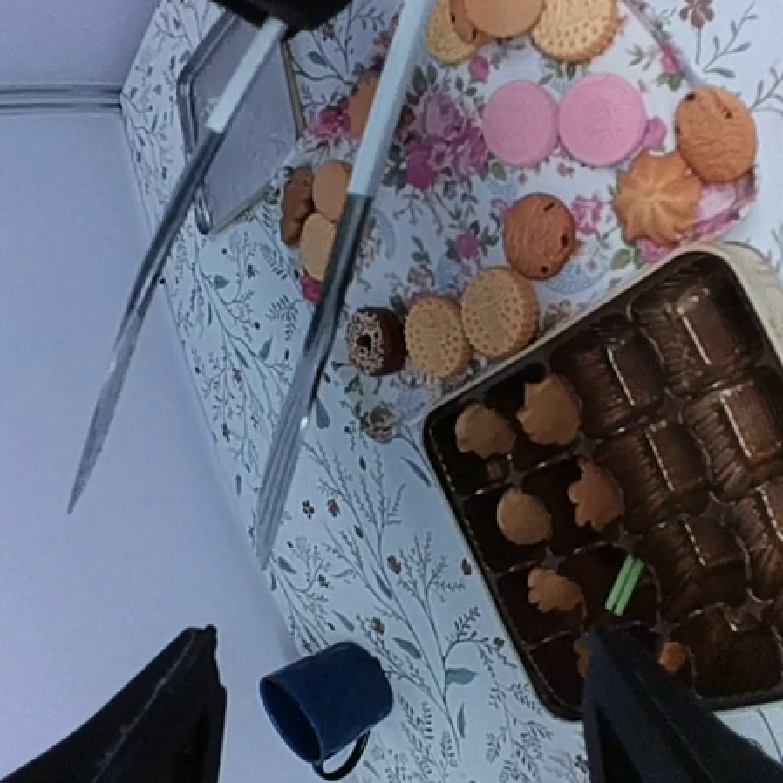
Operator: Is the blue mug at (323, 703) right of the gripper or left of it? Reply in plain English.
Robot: Horizontally, the blue mug at (323, 703) is offset from the gripper to the left.
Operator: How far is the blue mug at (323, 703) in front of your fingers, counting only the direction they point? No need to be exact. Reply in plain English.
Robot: For the fingertips to be even with the blue mug at (323, 703), the arm must advance 20 centimeters.
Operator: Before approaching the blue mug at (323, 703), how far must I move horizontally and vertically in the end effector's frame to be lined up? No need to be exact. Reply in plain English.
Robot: To center the blue mug at (323, 703) on the tool axis, the gripper moves 6 centimeters left and 34 centimeters down.
